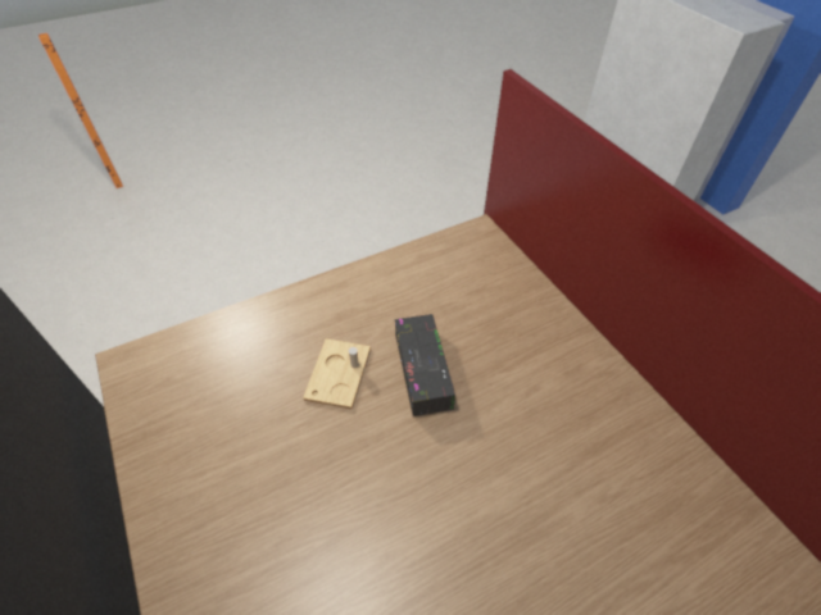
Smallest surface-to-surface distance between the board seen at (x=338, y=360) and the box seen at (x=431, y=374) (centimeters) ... 6.0
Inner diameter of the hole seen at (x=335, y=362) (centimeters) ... 4.2
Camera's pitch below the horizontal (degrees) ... 50
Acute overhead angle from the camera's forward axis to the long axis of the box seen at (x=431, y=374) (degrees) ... 11
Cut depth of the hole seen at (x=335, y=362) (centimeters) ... 0.9
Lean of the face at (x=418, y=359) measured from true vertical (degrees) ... 90
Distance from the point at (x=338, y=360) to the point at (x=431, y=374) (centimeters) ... 21.8
